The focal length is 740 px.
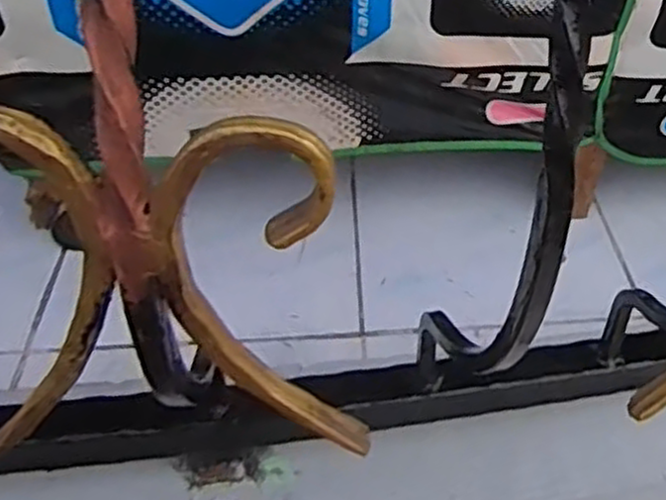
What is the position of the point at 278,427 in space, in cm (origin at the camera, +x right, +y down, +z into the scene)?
(-3.0, 10.8, 51.4)

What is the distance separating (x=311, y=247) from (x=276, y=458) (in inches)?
13.20

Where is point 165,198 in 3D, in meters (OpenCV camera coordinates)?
(-0.047, -0.017, 0.229)

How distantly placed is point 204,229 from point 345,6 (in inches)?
11.99

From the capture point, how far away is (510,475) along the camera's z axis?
1.689 feet

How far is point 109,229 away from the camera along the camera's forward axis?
0.777ft

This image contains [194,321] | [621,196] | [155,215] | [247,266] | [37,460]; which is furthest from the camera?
[621,196]

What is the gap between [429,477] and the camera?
1.709 ft

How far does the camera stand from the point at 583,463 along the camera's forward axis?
0.516 m

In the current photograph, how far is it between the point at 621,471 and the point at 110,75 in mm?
447

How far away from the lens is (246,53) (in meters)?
0.672

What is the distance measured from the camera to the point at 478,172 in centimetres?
79.8

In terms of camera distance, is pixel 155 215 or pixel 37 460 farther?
pixel 37 460

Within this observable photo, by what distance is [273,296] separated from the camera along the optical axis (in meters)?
0.803

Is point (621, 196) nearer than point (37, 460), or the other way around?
point (37, 460)

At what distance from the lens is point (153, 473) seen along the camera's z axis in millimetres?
534

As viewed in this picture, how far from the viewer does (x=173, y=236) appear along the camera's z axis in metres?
0.235

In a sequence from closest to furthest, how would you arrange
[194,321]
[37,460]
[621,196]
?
[194,321] → [37,460] → [621,196]

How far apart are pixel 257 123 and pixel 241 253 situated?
2.032 ft

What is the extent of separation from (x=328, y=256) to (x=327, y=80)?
212 mm

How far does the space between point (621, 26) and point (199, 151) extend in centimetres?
58.6

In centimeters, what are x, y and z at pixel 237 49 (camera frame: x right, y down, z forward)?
(-8.3, -18.1, 66.5)

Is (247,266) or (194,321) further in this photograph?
(247,266)
